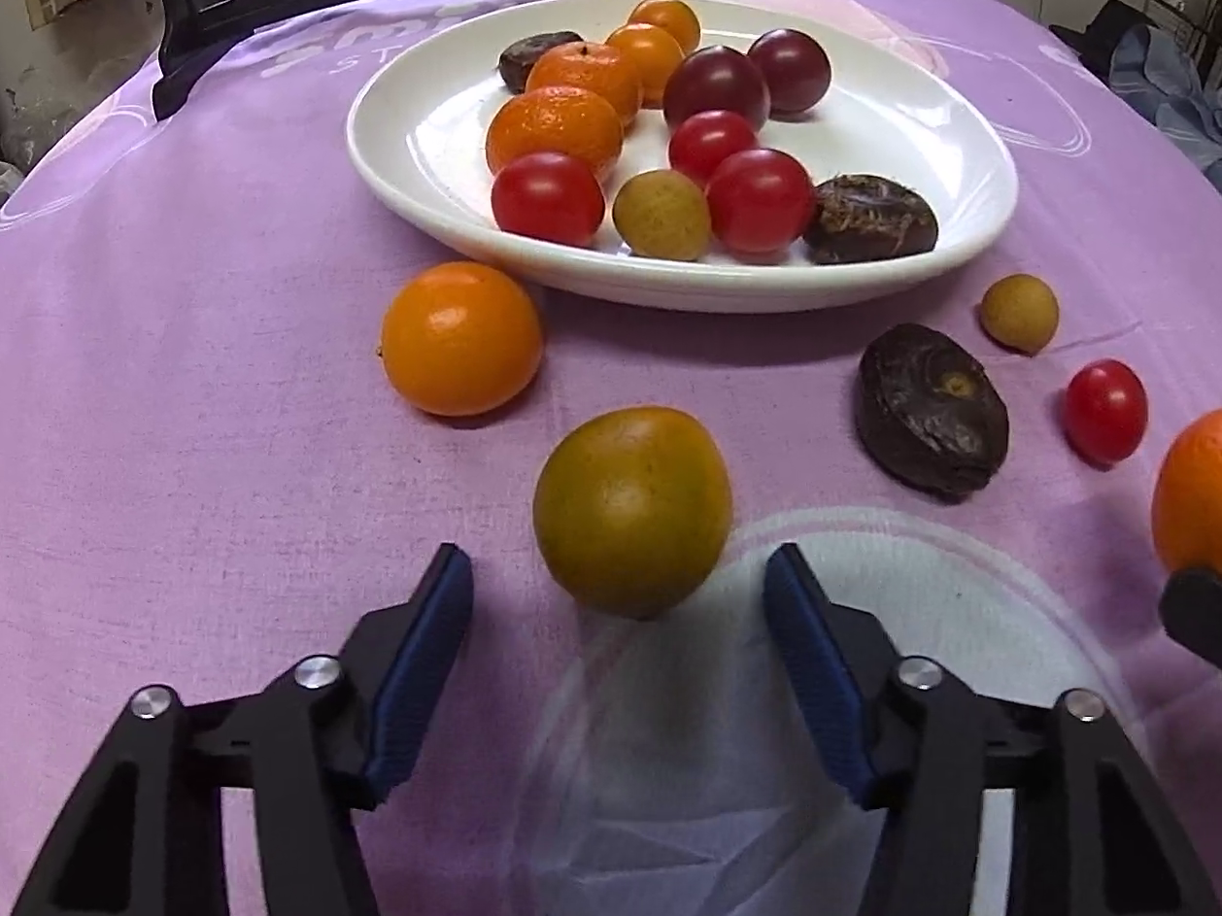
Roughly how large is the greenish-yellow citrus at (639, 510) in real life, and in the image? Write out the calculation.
Physical span ≈ 3.8 cm
Opposite edges: (543, 559), (726, 467)
Span in pixels = √((726 − 543)² + (559 − 467)²) = 205 px
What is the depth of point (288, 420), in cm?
14.5
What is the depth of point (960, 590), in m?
0.119
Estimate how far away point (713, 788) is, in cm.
9.7
